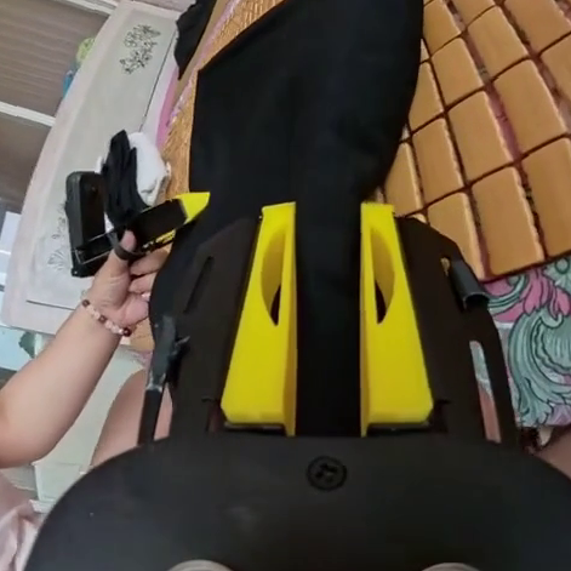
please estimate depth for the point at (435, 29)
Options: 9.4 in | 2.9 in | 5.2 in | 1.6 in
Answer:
5.2 in
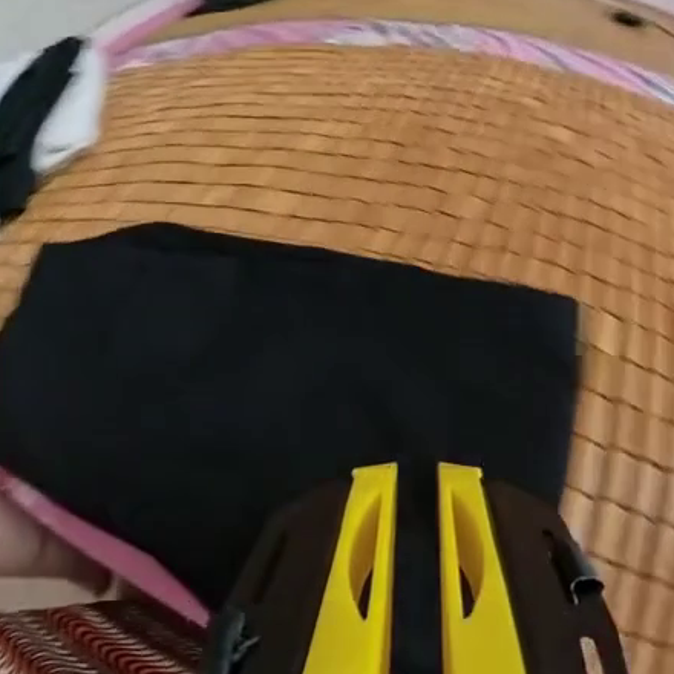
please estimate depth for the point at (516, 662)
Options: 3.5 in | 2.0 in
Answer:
2.0 in
